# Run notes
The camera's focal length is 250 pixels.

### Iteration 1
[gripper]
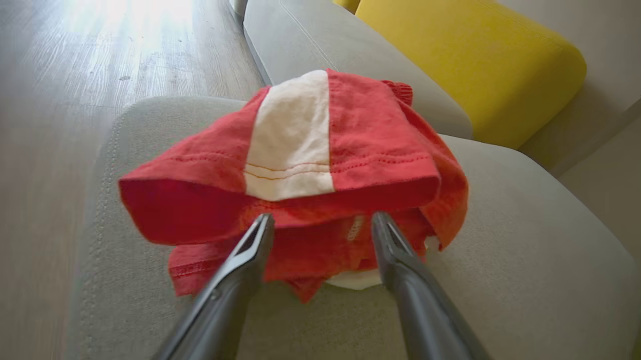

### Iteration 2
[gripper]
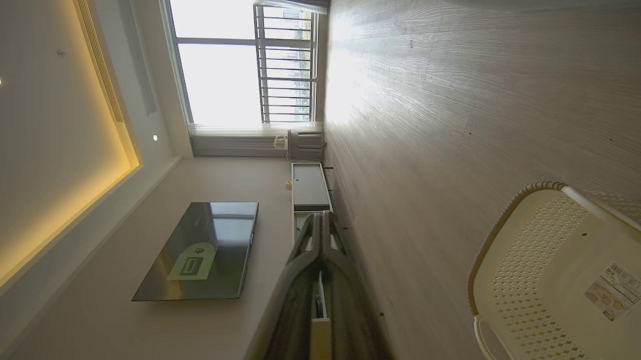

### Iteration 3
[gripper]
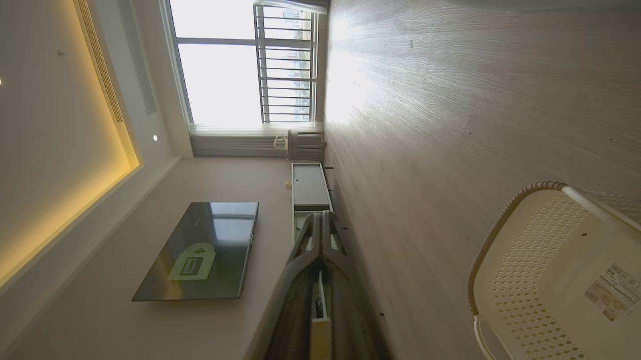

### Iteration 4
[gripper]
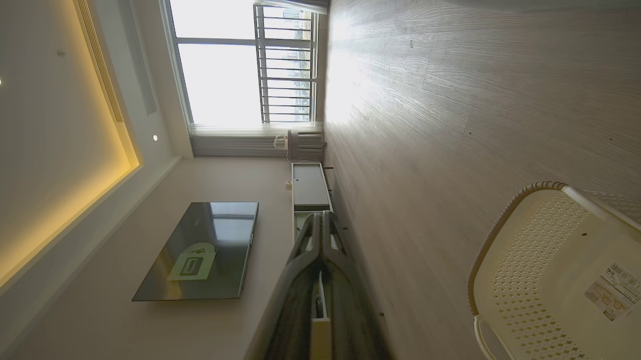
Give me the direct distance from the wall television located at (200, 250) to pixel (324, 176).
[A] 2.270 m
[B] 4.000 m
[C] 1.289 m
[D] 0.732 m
[C]
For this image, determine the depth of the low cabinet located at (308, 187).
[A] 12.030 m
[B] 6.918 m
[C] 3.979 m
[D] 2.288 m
[D]
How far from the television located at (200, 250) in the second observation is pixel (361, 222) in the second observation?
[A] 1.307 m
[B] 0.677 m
[A]
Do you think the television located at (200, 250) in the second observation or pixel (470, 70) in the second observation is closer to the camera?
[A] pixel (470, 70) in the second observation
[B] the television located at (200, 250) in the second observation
[A]
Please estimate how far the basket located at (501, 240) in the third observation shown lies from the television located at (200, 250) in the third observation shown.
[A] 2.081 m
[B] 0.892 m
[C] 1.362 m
[A]
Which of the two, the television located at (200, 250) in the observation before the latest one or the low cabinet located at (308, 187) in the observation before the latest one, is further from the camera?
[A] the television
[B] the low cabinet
[B]
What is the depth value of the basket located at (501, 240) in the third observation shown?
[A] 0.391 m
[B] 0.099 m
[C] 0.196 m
[A]
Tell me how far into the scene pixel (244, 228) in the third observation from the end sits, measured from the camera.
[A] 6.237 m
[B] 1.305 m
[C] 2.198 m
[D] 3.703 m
[C]
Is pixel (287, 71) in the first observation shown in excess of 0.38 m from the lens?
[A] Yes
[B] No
[A]
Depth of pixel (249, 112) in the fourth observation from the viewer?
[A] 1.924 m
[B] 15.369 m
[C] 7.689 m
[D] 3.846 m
[D]
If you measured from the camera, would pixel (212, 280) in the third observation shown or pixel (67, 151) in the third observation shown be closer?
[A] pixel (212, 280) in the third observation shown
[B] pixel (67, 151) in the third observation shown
[A]
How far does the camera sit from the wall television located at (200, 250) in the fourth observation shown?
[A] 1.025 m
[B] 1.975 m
[B]
